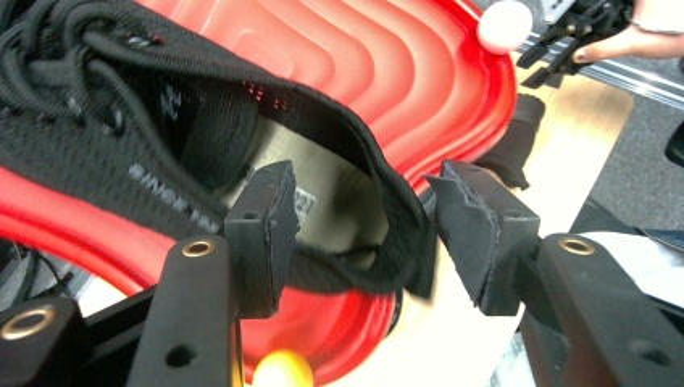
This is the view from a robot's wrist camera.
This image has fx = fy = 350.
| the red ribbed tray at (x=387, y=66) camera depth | 23.3 cm |
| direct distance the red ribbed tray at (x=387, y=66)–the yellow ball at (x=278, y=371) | 19.4 cm |
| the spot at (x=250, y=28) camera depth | 21.4 cm |
